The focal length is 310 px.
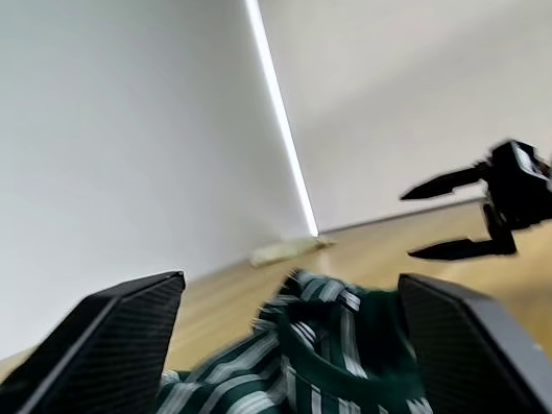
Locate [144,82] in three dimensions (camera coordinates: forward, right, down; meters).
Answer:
(0.835, -0.325, -0.304)

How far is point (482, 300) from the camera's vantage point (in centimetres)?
6.5

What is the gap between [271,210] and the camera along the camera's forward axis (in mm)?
1043

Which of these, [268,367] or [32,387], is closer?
[32,387]

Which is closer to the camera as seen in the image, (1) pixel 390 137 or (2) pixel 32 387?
(2) pixel 32 387

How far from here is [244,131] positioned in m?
1.018

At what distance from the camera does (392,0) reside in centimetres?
90.0

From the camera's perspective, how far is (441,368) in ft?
0.226

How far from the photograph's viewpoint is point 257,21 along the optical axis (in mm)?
1100

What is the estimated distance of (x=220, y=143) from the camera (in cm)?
95.8

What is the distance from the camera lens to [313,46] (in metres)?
1.059

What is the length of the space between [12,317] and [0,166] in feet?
0.907

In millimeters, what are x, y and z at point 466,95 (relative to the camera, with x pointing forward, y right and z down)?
(824, 485, -281)

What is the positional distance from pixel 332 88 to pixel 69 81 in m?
0.707

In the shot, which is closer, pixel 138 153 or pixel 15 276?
pixel 15 276

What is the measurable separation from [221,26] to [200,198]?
52.7 centimetres

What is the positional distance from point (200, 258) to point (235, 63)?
1.984 feet

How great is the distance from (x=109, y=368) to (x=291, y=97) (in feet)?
3.763

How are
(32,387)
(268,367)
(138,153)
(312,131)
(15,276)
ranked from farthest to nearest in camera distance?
1. (312,131)
2. (138,153)
3. (15,276)
4. (268,367)
5. (32,387)

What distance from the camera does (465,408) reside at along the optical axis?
0.059 meters

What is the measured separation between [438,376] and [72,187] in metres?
0.767

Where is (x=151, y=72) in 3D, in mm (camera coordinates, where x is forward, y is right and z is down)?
(853, -313, -336)

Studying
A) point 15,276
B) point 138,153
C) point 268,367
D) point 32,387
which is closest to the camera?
point 32,387
